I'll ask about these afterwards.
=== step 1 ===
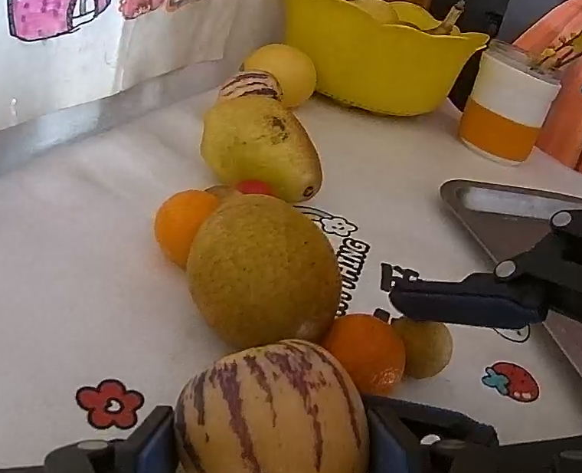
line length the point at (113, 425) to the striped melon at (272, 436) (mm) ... 68
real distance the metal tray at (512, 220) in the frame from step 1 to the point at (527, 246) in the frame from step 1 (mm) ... 38
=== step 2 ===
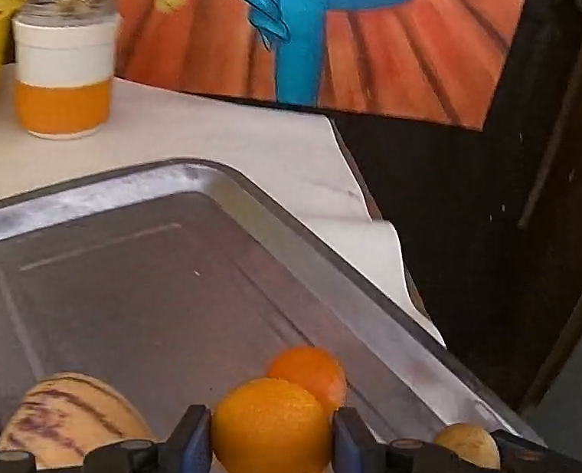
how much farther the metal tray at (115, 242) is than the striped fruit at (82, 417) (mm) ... 153
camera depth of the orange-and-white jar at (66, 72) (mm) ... 380
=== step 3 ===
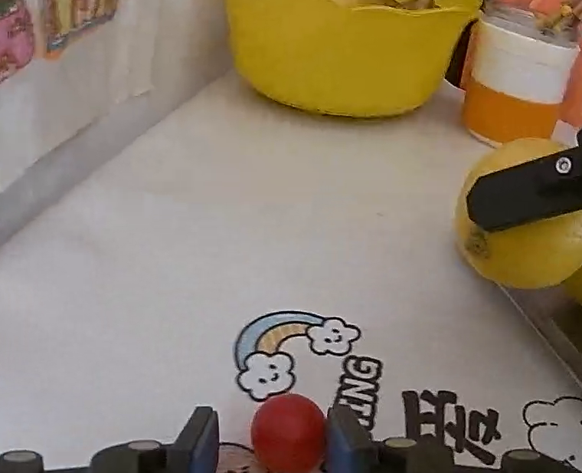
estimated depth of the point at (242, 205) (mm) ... 295
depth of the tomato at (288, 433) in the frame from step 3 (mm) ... 151
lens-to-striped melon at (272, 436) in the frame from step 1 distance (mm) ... 119
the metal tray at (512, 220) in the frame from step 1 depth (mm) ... 395
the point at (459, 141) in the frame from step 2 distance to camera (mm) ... 897
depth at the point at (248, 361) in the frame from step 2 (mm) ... 248
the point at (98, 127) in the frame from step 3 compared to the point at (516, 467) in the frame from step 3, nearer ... point at (516, 467) in the frame from step 3
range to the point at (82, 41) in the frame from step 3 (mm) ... 260
